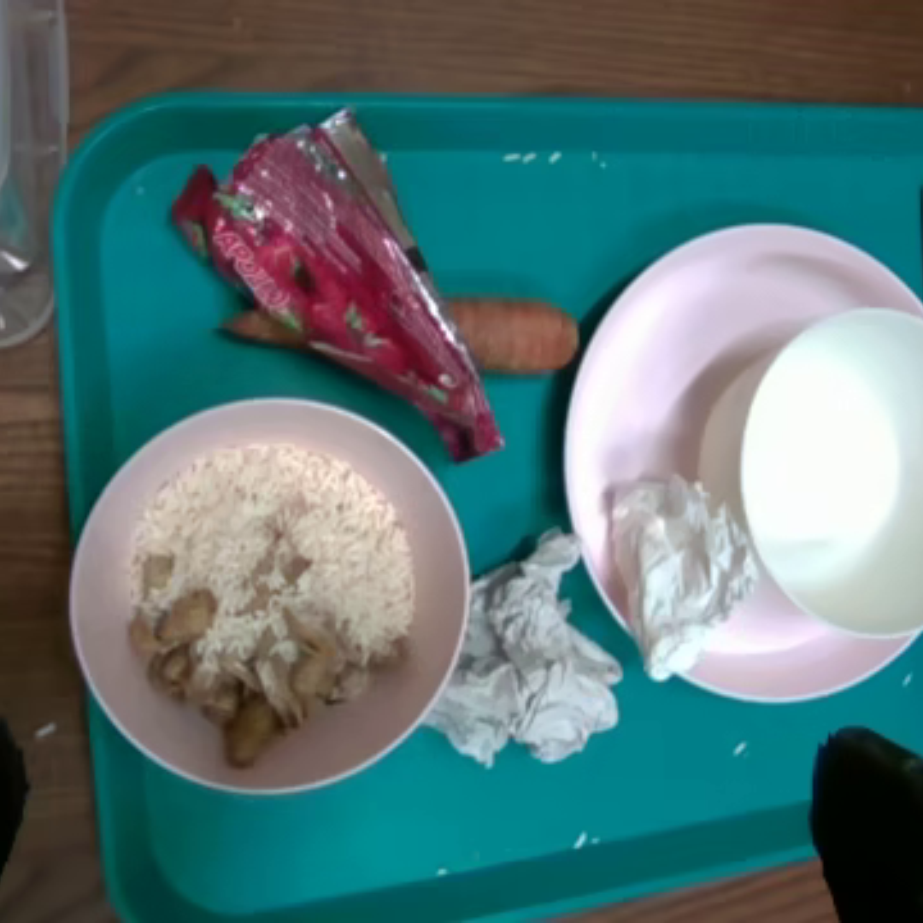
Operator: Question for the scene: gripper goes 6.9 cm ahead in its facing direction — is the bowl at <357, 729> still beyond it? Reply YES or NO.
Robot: YES.
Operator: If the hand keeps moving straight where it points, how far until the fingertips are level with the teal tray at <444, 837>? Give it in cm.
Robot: The teal tray at <444, 837>: 14.6 cm.
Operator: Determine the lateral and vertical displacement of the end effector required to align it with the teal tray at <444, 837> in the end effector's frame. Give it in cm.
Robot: Shift 0.9 cm right and 18.9 cm down.
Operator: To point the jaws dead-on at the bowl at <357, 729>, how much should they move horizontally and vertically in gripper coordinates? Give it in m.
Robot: The gripper should go 0.020 m left and 0.124 m down.
